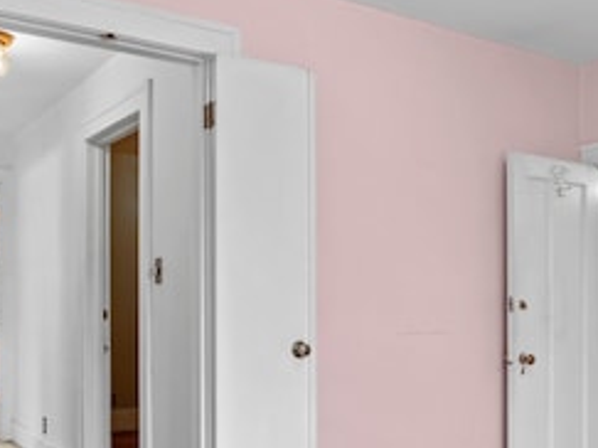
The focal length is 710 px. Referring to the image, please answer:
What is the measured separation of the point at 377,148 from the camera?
3248 millimetres

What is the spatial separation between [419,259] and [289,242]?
0.81m

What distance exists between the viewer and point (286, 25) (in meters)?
3.01

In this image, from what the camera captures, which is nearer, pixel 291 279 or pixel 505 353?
pixel 291 279

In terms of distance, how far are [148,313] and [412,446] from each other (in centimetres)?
142

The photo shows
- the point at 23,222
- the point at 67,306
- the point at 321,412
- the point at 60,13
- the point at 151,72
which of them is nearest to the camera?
the point at 60,13

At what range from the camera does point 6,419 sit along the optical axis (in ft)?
18.4

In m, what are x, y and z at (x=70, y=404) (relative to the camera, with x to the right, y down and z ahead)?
(-1.47, 1.16, 4.35)

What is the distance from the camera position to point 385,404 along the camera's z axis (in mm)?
3127

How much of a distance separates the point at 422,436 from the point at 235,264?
130 centimetres

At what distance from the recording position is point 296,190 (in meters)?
2.83

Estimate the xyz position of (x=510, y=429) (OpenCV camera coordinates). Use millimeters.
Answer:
(1036, 1026, 3470)

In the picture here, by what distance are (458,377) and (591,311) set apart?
3.07ft

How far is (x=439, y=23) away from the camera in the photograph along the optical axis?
3492 mm

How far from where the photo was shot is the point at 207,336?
2634 mm

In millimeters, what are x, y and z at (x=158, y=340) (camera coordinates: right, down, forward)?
(-682, 571, 3336)

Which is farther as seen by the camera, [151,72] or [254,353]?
[151,72]

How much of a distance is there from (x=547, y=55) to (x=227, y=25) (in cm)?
198

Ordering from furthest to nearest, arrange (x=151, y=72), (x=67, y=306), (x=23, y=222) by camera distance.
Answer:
(x=23, y=222) → (x=67, y=306) → (x=151, y=72)

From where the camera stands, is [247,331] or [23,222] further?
[23,222]

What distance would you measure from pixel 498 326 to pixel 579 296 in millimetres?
514

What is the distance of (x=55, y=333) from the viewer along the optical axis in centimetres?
466

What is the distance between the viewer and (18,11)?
2.34 meters
